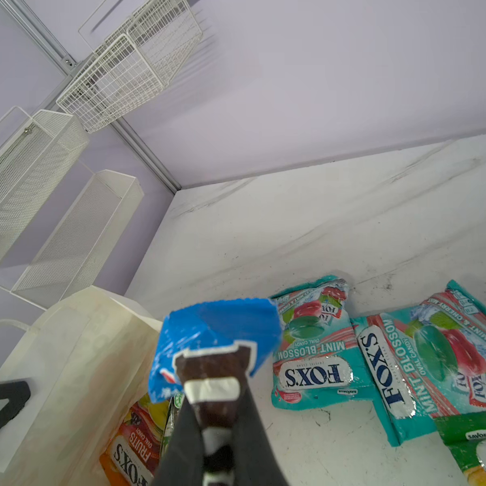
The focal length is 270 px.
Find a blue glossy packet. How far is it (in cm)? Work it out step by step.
Location: (217, 329)
Edges: (153, 359), (280, 324)
Size in pixels = √((280 − 153)² + (359 − 324)²) = 132 px
True size ≈ 4.3 cm
Depth = focal length × true size / size in pixels = 270 × 4.3 / 132 = 8.8 cm
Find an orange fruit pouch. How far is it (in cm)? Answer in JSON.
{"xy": [133, 442], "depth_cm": 38.4}
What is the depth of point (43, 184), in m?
0.512
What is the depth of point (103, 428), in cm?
37.9
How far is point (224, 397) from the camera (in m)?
0.074
